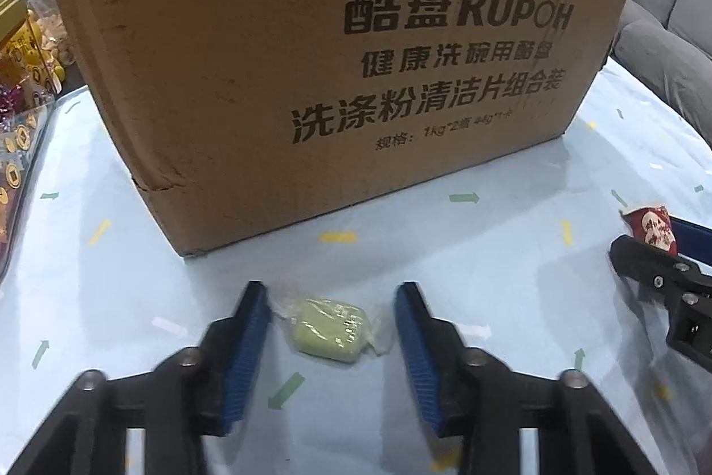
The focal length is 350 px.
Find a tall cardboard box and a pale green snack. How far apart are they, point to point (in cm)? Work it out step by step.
Tall cardboard box: at (311, 14), depth ≈ 7.5 cm
Pale green snack: at (334, 331), depth ≈ 10.9 cm
Offset across the image ≈ 8.7 cm
Depth offset = 10.9 − 7.5 = 3.4 cm
Distance = √(offset across the image² + depth offset²) = √(8.7² + 3.4²) = 9.3 cm
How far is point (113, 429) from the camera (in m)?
0.052
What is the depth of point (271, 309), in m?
0.121
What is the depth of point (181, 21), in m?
0.064
